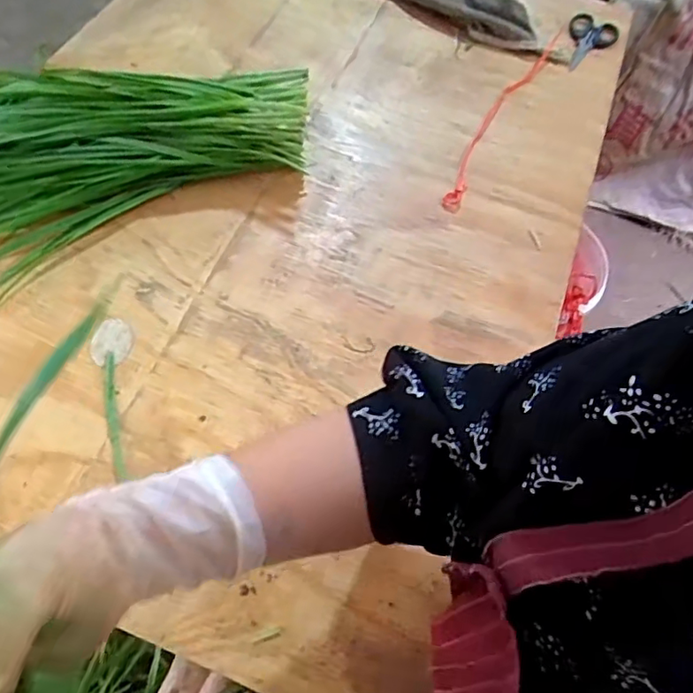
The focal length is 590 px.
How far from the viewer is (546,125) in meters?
0.702

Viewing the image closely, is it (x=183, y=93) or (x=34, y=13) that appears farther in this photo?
(x=34, y=13)

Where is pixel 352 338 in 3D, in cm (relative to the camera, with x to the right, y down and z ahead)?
(0.5, -0.7, 52.1)

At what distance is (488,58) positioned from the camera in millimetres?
780

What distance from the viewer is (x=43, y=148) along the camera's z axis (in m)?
0.562

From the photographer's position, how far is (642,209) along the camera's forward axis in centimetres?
143.1

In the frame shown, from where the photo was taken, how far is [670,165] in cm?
138.2

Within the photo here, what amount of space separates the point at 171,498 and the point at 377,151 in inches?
18.78

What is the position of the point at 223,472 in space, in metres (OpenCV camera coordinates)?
(-0.061, 0.062, 0.294)

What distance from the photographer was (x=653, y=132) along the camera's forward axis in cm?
135.0

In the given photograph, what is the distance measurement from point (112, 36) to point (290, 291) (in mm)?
425

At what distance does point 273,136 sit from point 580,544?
47.6 centimetres

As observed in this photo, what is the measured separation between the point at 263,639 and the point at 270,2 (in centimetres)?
73.5

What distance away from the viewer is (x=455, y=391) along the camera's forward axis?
0.349m

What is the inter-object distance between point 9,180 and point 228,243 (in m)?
0.212

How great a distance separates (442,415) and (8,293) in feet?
1.304

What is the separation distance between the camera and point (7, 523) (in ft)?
1.376

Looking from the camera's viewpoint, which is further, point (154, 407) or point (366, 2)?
point (366, 2)

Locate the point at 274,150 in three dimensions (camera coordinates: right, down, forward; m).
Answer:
(-0.071, -0.194, 0.590)

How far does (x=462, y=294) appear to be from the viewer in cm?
56.3

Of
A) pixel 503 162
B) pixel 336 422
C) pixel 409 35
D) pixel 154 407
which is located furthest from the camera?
pixel 409 35

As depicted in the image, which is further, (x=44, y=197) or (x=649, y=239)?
(x=649, y=239)

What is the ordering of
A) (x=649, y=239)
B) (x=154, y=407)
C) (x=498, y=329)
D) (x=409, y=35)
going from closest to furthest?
(x=154, y=407) → (x=498, y=329) → (x=409, y=35) → (x=649, y=239)
